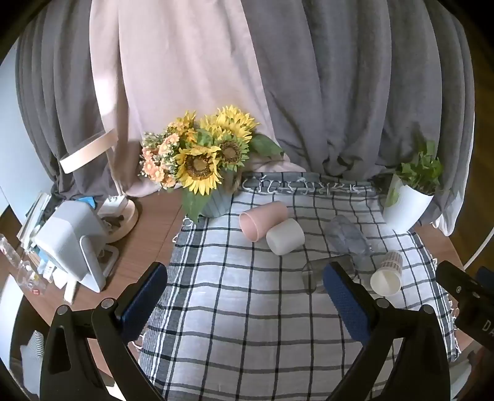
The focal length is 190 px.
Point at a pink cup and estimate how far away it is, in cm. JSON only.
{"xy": [259, 219], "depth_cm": 40.8}
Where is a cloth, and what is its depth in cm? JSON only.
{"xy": [235, 326], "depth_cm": 29.5}
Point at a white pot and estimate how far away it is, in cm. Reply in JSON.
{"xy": [405, 205], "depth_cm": 36.1}
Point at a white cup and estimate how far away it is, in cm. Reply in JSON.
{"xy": [386, 280], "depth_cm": 28.5}
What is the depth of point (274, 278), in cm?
36.8
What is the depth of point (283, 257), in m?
0.407
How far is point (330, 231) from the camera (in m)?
0.448
